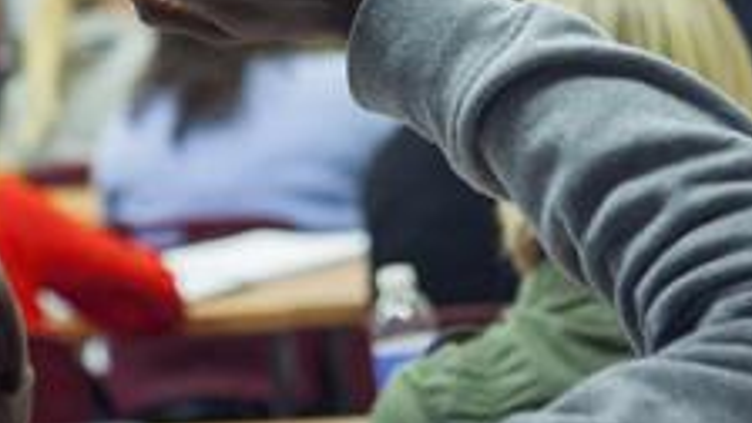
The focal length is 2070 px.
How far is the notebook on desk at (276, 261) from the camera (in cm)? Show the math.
Edges: (173, 279), (364, 232)
Real size ≈ 32.5 cm
Size in pixels = √((364 − 173)² + (279 − 232)²) = 197 px
Distance = focal length × real size / size in pixels = 2070 × 32.5 / 197 = 341.5 cm
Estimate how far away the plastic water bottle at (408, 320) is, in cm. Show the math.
Edges: (382, 266), (386, 386)
Real size ≈ 15.4 cm
Size in pixels = √((386 − 382)² + (386 − 266)²) = 120 px
Distance = focal length × real size / size in pixels = 2070 × 15.4 / 120 = 265.6 cm
